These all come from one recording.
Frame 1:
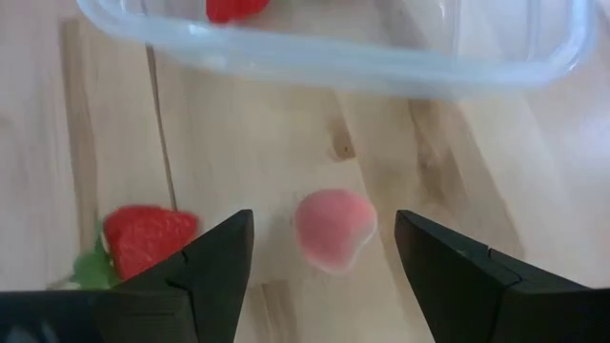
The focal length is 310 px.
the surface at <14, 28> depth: 163 mm
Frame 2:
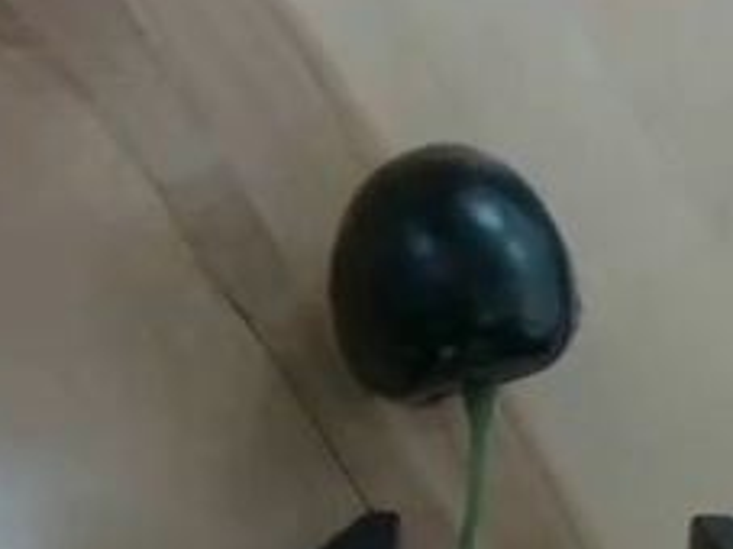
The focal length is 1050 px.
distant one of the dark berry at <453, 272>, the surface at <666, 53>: The surface at <666, 53>
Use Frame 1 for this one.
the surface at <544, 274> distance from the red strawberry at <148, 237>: 120 mm
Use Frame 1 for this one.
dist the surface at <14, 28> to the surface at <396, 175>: 211 mm
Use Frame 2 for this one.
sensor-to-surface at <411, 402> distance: 113 mm
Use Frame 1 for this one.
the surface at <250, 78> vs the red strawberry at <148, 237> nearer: The red strawberry at <148, 237>
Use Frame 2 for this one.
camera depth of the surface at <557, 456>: 118 mm
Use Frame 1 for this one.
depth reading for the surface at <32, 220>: 141 mm
